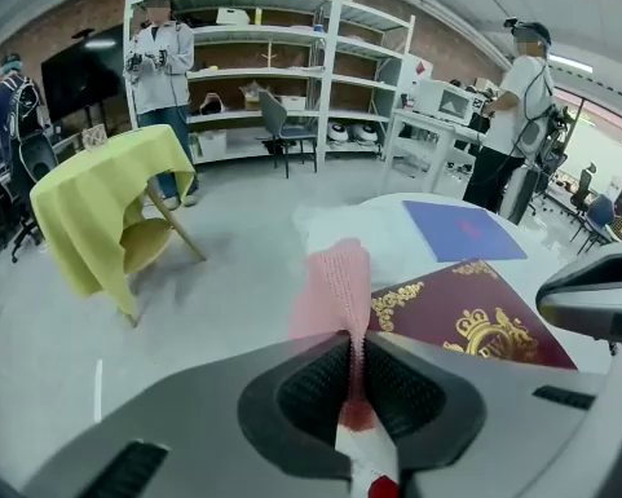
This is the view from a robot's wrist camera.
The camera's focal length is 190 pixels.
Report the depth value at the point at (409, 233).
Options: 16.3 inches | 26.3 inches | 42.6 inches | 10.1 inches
10.1 inches
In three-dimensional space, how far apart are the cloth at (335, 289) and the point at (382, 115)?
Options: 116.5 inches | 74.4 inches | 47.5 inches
116.5 inches
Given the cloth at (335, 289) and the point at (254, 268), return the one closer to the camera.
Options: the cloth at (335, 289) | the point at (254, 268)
the cloth at (335, 289)
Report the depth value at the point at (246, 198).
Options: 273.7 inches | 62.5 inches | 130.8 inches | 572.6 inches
62.5 inches
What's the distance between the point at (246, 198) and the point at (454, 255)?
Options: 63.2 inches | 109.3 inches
63.2 inches
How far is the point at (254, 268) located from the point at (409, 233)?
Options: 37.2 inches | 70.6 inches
37.2 inches
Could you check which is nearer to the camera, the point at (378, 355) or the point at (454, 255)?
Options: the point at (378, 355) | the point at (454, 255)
the point at (378, 355)
